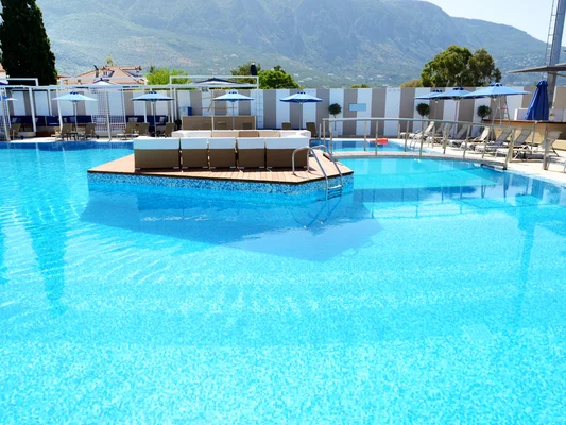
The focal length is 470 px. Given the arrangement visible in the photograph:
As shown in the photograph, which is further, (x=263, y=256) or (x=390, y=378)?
(x=263, y=256)

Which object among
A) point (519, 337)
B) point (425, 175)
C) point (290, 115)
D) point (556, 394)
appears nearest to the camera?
point (556, 394)

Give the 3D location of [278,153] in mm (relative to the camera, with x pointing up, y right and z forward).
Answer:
(1100, -82, 8697)

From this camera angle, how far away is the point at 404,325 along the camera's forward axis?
3.68 metres

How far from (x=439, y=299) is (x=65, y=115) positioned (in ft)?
63.8

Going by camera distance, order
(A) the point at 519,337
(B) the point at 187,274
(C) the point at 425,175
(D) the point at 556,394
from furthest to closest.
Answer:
(C) the point at 425,175 → (B) the point at 187,274 → (A) the point at 519,337 → (D) the point at 556,394

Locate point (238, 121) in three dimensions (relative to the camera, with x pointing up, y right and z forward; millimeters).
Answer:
(3199, -1576, 16381)

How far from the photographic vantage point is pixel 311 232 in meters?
6.10

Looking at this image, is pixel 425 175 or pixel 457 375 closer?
pixel 457 375

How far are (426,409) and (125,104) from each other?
1941cm

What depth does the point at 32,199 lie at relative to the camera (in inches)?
310

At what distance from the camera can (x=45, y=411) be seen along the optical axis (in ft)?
8.63

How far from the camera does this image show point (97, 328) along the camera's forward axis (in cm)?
355

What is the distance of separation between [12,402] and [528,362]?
329 cm

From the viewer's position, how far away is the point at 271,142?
8.59 m

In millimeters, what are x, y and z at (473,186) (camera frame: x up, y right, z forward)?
(515, 3754, 9340)

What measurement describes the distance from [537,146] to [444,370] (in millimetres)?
11533

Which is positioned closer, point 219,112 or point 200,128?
point 200,128

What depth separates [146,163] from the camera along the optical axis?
29.0 ft

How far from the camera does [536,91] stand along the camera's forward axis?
12.3 m

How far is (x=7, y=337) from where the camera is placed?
11.2 feet

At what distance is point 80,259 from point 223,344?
8.03ft

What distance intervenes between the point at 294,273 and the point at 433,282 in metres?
1.35
